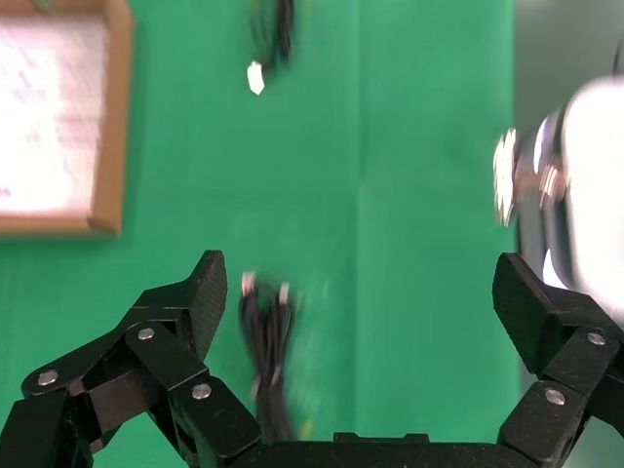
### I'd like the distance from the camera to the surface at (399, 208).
Estimated at 39.2cm.

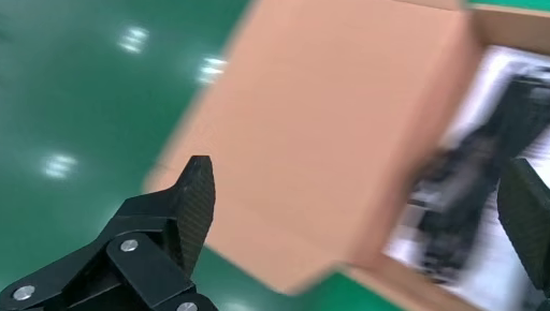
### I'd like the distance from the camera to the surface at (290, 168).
Estimated at 38.7cm.

